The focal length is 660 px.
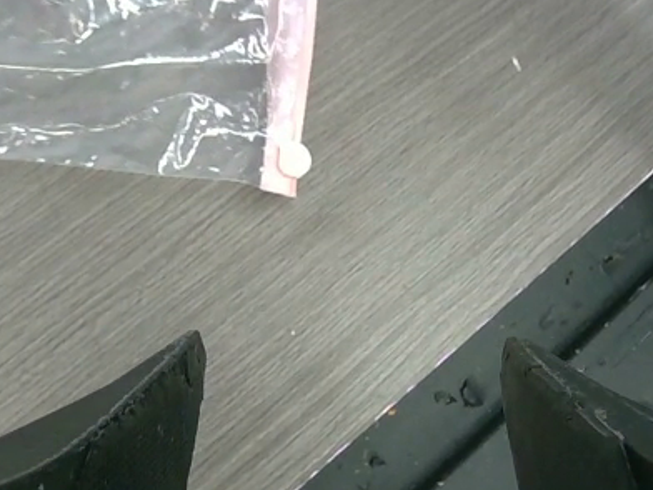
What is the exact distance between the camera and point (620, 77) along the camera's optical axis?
0.369 meters

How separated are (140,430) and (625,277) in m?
0.310

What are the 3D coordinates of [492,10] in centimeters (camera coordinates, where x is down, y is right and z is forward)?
(-13.2, 9.4, 36.7)

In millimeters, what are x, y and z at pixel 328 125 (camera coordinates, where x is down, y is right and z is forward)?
(-61, 2, 340)

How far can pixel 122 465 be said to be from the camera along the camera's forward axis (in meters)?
0.098

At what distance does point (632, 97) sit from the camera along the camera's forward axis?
0.367 meters

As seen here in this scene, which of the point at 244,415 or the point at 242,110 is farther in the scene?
the point at 242,110

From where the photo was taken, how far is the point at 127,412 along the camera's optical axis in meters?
0.103

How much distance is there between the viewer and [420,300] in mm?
325

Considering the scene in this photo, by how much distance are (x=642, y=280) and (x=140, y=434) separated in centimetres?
31.6

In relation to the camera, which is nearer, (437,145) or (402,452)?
(402,452)

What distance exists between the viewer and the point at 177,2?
13.57 inches

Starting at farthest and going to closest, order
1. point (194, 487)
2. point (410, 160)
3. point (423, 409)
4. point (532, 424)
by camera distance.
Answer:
point (410, 160)
point (423, 409)
point (194, 487)
point (532, 424)

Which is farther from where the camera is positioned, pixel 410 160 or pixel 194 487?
pixel 410 160

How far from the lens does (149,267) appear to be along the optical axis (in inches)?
12.31

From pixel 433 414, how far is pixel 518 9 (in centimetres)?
23.1

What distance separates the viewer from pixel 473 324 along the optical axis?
12.83 inches

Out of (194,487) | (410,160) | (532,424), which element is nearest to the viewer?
(532,424)

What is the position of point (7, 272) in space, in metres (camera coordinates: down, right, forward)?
(0.013, -0.143, 0.305)

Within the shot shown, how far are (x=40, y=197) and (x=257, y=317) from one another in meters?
0.114

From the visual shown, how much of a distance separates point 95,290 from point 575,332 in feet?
0.789

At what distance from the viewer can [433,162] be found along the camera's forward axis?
1.123 ft

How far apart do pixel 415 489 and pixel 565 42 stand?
0.259m
